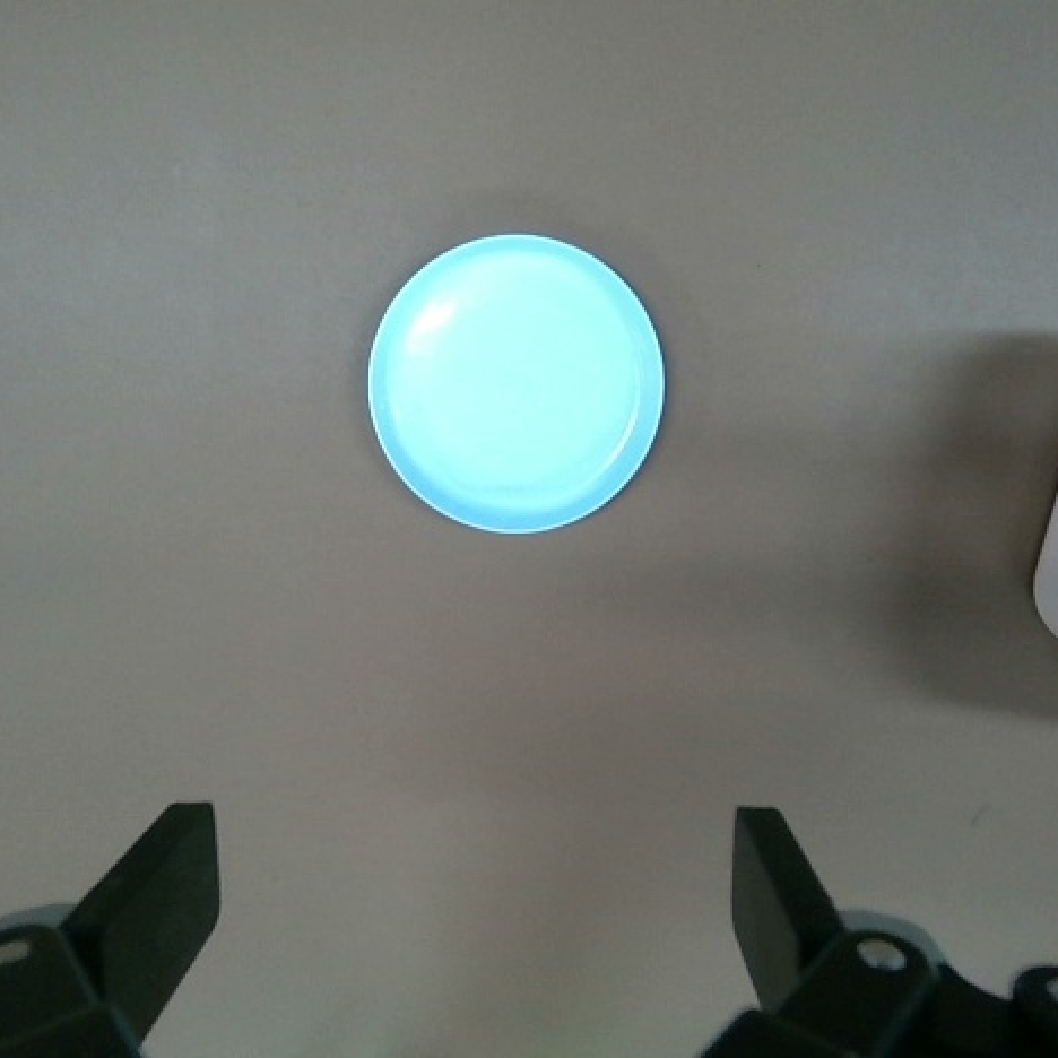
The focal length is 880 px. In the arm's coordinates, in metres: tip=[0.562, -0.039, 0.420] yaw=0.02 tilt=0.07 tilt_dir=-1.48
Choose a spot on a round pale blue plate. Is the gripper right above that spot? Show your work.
Round pale blue plate: at (514, 380)
Spot straight below the gripper: (510, 520)
Offset right in the picture ≈ 0.005 m
Offset up in the picture ≈ 0.089 m
Picture right, in the arm's axes = (cos(yaw), sin(yaw)) = (cos(0.02), sin(0.02)) = (1.000, 0.020)
Picture up, in the arm's axes = (-sin(yaw), cos(yaw)) = (-0.020, 1.000)
Move = offset right × picture right + offset up × picture up = 0.005 × (1.000, 0.020) + 0.089 × (-0.020, 1.000) = (0.003, 0.089) m
Goal = tip + move = (0.562, -0.039) + (0.003, 0.089) = (0.565, 0.050) m
Length of the move = √(0.003² + 0.089²) = 0.089 m
Lined up (within 0.02 m)? 0.089 ≥ 0.02, so no
